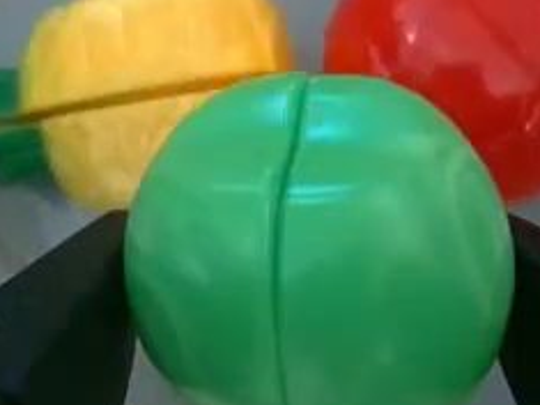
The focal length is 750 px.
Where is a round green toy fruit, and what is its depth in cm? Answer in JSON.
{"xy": [325, 270], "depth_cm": 7.2}
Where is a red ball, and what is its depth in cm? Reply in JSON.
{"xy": [476, 17], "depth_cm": 11.9}
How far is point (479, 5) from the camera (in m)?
0.119
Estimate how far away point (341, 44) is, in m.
0.129
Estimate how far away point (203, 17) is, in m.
0.130
